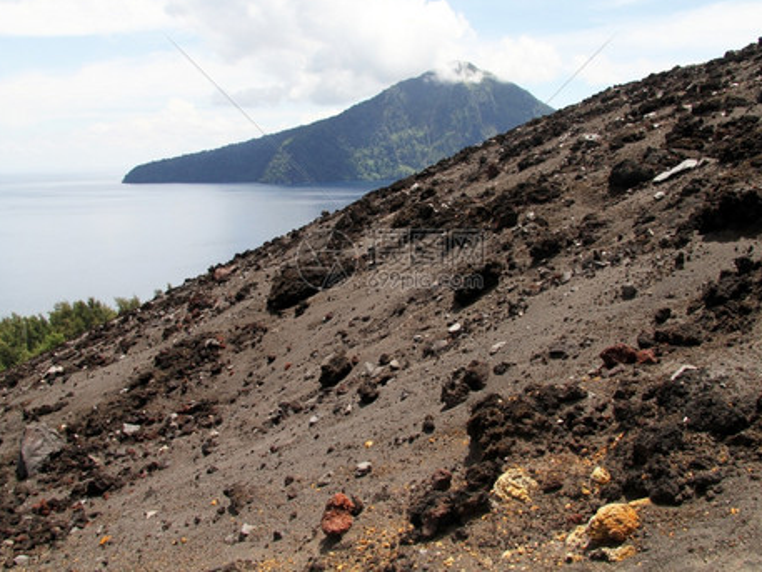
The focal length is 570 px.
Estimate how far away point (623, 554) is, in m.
4.680
